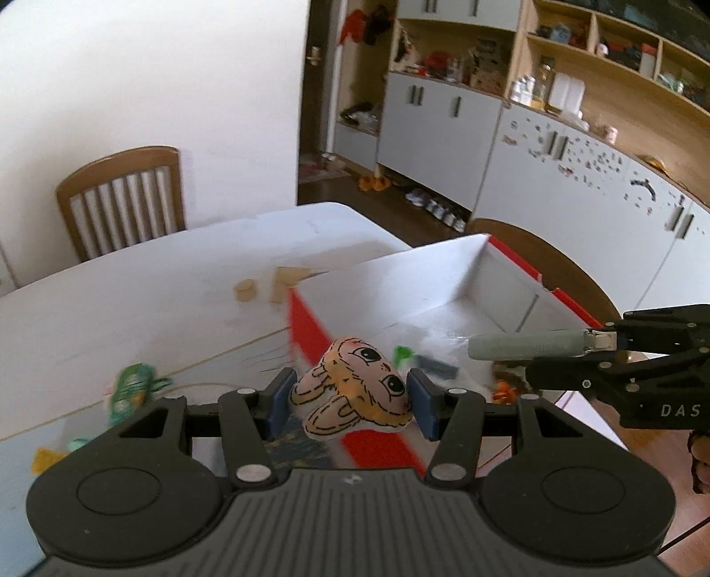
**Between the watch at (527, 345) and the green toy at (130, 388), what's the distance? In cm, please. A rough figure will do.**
32 cm

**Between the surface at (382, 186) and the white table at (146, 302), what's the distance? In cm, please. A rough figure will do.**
248 cm

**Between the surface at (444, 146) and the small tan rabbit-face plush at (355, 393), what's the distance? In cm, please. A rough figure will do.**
228 cm

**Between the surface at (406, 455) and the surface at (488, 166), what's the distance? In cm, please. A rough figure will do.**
206 cm

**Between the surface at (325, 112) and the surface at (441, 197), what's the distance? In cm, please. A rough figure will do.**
140 cm

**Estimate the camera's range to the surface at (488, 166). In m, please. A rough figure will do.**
1.83 m

